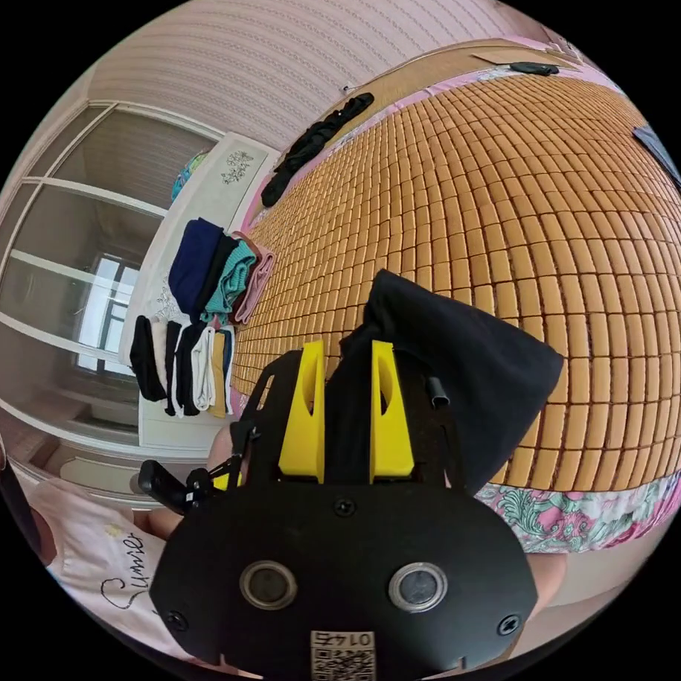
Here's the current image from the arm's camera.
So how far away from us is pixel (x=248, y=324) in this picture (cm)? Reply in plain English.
Pixel (x=248, y=324) appears at a camera distance of 58.3 cm.
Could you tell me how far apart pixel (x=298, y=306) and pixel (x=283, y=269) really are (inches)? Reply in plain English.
Pixel (x=298, y=306) and pixel (x=283, y=269) are 6.4 in apart.
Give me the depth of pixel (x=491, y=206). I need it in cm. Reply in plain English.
The distance from the camera to pixel (x=491, y=206) is 17.5 cm.
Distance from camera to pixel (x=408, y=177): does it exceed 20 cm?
Yes
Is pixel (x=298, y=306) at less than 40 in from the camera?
Yes
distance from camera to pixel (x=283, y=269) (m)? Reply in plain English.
The z-distance from the camera to pixel (x=283, y=269) is 0.501 m.
